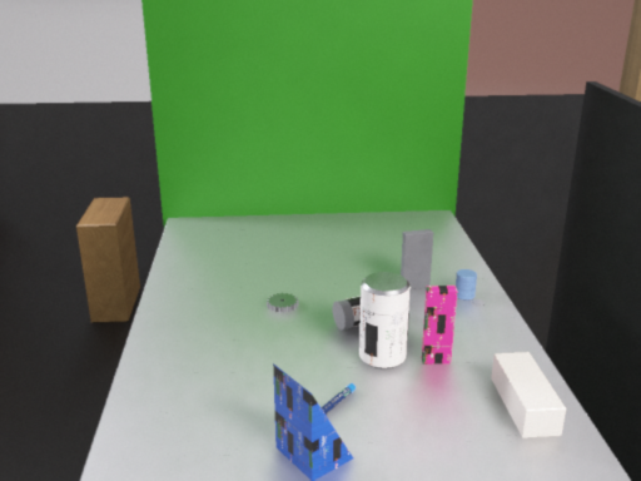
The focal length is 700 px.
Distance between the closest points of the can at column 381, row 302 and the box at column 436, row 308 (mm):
22
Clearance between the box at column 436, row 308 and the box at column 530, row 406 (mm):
60
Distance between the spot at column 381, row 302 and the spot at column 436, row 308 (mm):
79
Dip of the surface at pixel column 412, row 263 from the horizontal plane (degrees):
90
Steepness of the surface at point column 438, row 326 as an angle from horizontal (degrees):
90
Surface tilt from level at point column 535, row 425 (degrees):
90
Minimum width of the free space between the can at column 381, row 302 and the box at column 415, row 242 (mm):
177
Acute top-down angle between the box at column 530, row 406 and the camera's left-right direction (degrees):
85
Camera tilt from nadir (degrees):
66
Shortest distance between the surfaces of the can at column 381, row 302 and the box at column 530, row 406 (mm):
121
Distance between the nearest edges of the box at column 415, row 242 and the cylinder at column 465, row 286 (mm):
45
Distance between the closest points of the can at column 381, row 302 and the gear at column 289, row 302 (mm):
156
